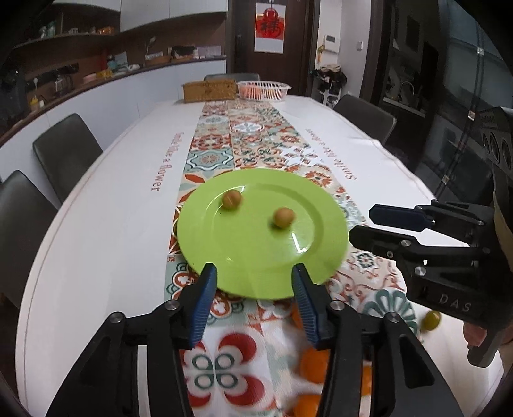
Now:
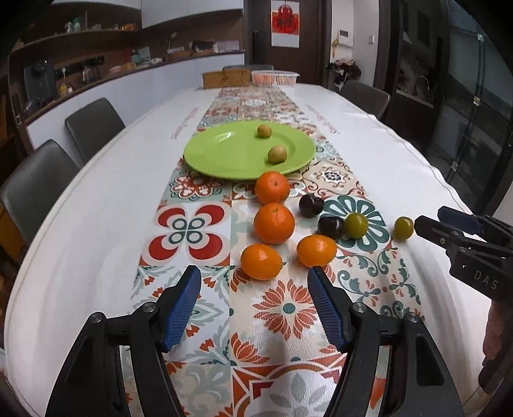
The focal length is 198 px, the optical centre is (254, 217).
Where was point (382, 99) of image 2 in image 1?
[388, 123]
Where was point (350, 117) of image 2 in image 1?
[356, 146]
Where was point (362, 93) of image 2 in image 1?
[364, 113]
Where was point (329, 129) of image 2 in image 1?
[344, 172]
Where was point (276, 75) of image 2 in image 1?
[265, 88]
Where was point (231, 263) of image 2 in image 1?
[279, 405]
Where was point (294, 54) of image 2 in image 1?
[277, 60]
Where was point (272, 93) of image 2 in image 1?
[263, 111]
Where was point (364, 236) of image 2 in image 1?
hidden
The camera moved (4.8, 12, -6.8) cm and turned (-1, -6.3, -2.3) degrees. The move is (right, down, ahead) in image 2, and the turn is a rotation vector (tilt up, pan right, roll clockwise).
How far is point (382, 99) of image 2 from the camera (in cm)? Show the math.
Match in image 1: (388, 123)
Lens distortion: too large to triangulate
Estimated depth ≈ 51.5 cm
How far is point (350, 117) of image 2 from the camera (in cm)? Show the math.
Match in image 1: (356, 146)
Lens distortion: too large to triangulate
Estimated depth ≈ 51.8 cm
